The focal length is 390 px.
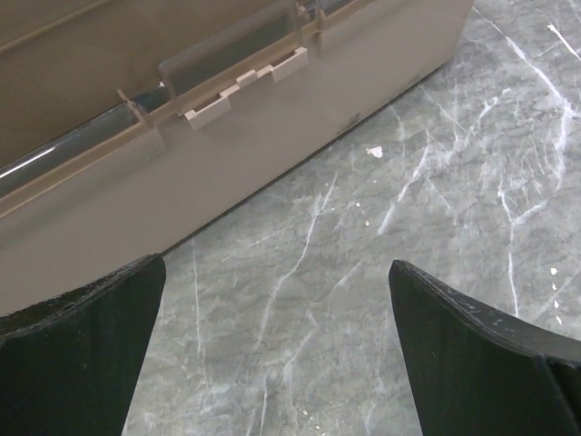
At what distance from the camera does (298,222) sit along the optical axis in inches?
10.45

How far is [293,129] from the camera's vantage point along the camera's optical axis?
0.244 metres

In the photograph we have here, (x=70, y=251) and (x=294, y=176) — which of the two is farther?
(x=294, y=176)

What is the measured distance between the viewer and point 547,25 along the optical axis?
340 mm

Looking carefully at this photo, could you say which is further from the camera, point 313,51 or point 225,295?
point 225,295

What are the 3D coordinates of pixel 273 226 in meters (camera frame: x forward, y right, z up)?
(0.266, -0.011, -0.006)

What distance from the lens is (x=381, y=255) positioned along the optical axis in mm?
245

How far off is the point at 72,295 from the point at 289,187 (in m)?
0.194

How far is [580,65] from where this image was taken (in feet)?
1.016

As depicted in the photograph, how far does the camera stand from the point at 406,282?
128 mm

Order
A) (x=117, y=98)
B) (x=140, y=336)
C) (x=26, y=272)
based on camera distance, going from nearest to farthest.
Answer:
(x=140, y=336) → (x=117, y=98) → (x=26, y=272)

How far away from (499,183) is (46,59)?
0.860ft

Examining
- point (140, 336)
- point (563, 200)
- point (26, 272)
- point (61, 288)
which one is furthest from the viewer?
point (563, 200)

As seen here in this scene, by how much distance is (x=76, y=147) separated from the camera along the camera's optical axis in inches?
6.57

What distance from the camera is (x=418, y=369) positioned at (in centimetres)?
11.4

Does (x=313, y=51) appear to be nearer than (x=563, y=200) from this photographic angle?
Yes

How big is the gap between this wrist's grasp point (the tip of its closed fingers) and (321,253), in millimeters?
105

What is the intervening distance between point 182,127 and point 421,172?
16.9cm

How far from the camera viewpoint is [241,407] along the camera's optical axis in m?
0.209

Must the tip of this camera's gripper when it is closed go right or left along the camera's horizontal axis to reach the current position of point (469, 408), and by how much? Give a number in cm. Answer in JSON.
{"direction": "right", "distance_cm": 4.3}

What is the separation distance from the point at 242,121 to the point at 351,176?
4.07 inches

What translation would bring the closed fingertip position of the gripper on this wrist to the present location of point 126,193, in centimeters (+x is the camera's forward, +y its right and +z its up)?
(4.6, -7.6, 3.0)

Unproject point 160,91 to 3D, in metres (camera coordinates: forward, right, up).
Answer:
(0.174, -0.058, 0.056)

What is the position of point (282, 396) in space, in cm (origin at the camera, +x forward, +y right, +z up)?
(20.9, -0.4, -9.6)

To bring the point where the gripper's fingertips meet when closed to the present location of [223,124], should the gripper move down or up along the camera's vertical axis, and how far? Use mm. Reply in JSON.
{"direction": "up", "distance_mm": 66}

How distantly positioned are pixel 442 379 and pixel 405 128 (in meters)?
0.234

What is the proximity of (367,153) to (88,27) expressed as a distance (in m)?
0.195
